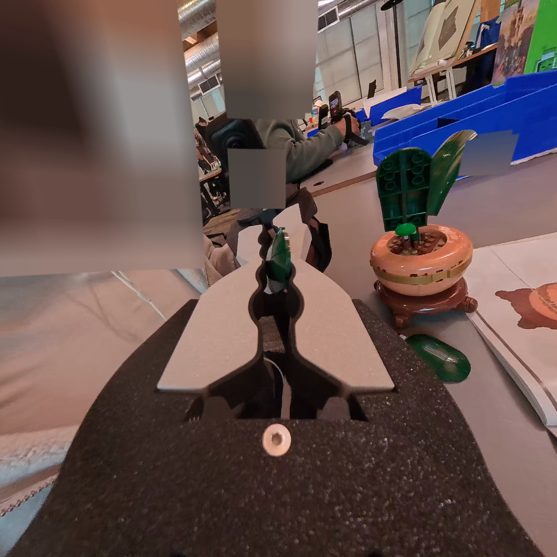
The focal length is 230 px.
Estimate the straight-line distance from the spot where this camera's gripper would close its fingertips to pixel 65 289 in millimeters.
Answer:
183

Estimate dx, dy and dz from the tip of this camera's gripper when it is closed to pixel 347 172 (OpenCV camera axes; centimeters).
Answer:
(21.8, -32.0, 58.5)

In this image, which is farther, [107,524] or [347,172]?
[347,172]

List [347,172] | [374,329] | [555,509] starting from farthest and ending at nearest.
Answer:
[347,172] > [555,509] > [374,329]

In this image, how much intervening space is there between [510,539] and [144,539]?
0.062 metres

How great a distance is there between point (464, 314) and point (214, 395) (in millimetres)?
249

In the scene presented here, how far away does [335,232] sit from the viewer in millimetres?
457

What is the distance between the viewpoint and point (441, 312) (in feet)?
0.693

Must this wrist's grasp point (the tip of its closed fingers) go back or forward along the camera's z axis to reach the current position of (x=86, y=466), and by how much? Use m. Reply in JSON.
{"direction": "back", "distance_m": 0.095}

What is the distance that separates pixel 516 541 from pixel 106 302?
259 millimetres

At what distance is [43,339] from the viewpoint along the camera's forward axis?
17.2cm

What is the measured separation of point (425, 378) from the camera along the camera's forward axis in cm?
6.6

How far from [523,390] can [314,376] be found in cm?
18.5

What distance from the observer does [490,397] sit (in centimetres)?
16.3

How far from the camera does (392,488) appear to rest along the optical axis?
43 millimetres

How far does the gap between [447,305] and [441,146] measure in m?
0.144

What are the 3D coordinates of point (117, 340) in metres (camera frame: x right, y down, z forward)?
(-0.137, 0.053, 0.199)

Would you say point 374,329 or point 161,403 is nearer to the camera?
point 161,403

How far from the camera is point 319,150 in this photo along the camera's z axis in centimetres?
81.4

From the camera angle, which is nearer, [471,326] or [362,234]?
[471,326]

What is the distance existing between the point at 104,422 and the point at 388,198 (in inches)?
7.83

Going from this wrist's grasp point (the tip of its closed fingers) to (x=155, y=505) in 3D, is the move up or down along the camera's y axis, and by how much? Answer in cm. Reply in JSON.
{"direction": "down", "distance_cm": 5.0}

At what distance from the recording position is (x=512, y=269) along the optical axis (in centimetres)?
24.1

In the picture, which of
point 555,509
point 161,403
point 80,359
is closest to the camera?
point 161,403

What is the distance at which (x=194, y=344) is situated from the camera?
0.075 metres

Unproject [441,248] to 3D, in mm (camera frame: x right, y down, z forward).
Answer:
(136, -25, 195)

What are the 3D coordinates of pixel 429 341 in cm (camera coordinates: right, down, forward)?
(12.9, 5.4, 20.0)
